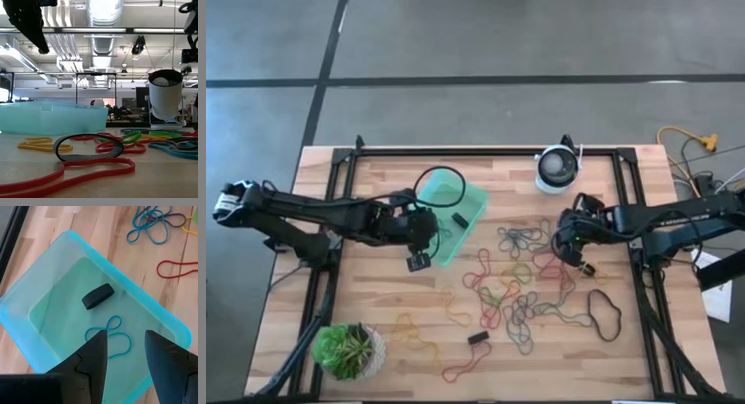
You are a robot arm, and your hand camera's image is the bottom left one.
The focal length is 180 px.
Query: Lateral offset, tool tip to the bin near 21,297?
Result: Left 0.170 m.
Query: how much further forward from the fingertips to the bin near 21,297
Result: 0.207 m.
